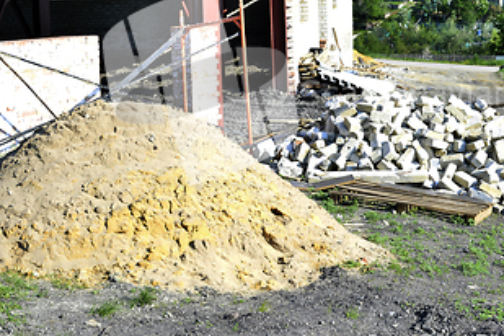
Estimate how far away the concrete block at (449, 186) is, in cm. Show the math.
Opposite edges: (438, 182), (461, 189)
Actual size ~ 38.0 cm
Size in the image = sqrt((461 - 438)**2 + (189 - 182)**2) = 24 px
Focal length ~ 710 px
Depth = focal length * actual size / size in the image = 710 * 38.0 / 24 = 1124.2 cm
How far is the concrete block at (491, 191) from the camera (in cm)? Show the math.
Opposite edges: (479, 182), (501, 197)
Actual size ~ 39.7 cm
Size in the image = sqrt((501 - 479)**2 + (197 - 182)**2) = 27 px
Depth = focal length * actual size / size in the image = 710 * 39.7 / 27 = 1044.0 cm
